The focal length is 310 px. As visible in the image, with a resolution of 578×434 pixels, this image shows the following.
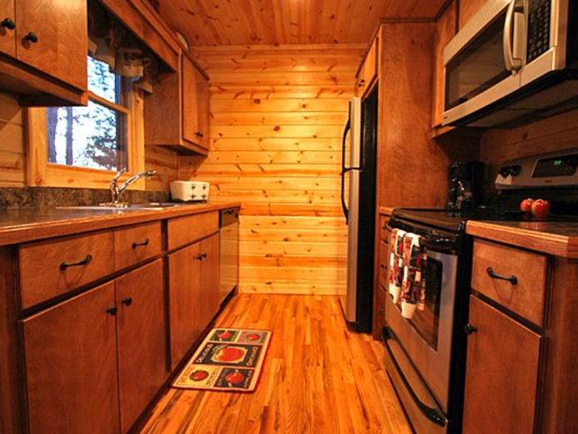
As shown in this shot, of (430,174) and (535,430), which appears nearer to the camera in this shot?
(535,430)

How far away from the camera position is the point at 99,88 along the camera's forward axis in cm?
211

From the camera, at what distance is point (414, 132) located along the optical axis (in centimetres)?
211

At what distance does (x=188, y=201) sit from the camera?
275 centimetres

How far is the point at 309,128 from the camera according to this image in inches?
124

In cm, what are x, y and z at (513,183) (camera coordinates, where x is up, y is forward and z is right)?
(17, 157, 111)

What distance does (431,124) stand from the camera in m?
2.08

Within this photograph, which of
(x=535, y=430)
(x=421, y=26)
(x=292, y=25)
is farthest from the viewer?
(x=292, y=25)

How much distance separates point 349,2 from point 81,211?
2.45 metres

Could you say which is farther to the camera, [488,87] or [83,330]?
[488,87]

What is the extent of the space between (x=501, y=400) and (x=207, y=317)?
1766 mm

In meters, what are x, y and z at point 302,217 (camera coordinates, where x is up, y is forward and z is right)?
(0.00, 3.22, 0.14)

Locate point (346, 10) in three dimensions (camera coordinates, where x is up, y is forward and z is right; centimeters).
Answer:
(170, 260, 47)

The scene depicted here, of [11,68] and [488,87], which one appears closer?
[11,68]

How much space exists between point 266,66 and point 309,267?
207cm

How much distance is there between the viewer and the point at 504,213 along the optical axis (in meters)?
1.35

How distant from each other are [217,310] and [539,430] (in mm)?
2079

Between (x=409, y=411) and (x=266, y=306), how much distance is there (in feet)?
5.49

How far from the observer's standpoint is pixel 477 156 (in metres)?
2.06

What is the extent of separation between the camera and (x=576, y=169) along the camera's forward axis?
1226mm

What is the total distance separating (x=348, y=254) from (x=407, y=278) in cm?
110

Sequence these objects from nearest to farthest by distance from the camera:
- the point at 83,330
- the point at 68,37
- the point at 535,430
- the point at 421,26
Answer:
1. the point at 535,430
2. the point at 83,330
3. the point at 68,37
4. the point at 421,26

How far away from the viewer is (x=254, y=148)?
3.19 metres
